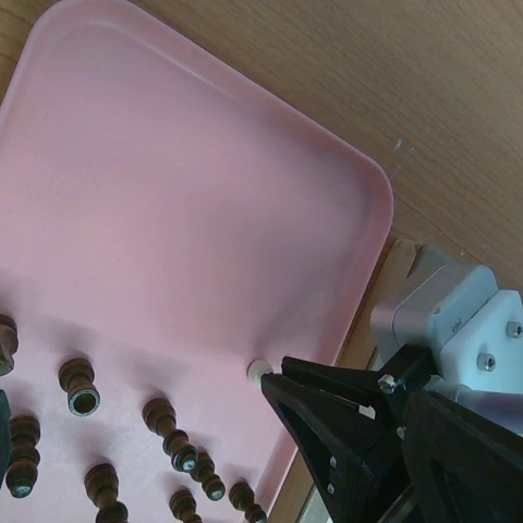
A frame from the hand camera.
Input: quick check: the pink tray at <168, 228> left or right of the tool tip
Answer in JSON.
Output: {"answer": "left"}
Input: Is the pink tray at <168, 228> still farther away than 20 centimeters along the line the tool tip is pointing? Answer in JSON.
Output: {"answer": false}
